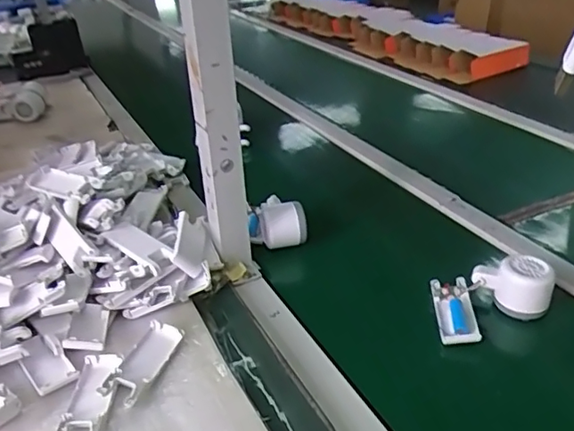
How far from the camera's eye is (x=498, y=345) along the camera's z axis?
0.64 metres

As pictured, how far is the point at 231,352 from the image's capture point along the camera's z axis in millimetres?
591

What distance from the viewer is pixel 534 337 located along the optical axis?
0.63 meters

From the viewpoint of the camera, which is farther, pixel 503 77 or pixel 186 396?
pixel 503 77

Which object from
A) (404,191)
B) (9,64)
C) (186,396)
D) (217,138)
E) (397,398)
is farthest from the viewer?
(9,64)

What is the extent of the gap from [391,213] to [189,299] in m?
0.45

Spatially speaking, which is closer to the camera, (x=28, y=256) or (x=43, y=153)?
(x=28, y=256)

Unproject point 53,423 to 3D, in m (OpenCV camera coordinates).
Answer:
(-0.204, 0.182, 0.488)

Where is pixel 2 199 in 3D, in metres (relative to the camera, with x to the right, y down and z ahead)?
(-0.368, -0.020, 0.721)

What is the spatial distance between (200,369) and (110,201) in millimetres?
230

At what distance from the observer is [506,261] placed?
2.034ft

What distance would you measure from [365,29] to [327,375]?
1.30 m

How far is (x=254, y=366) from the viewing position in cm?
56.6

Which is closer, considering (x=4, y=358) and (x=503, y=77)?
(x=4, y=358)

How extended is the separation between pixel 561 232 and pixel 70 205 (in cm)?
65.1

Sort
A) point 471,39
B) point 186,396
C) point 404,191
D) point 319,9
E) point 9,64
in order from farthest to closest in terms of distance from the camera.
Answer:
point 319,9 > point 471,39 > point 9,64 > point 404,191 > point 186,396

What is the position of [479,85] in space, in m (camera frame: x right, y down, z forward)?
(0.480, -0.323, 1.388)

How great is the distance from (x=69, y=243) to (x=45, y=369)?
0.14 m

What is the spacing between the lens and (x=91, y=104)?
49.02 inches

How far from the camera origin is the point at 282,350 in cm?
57.9

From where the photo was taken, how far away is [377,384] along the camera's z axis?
0.69m

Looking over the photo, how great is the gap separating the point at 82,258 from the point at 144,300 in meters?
0.09

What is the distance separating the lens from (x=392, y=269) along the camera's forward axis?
1.01m
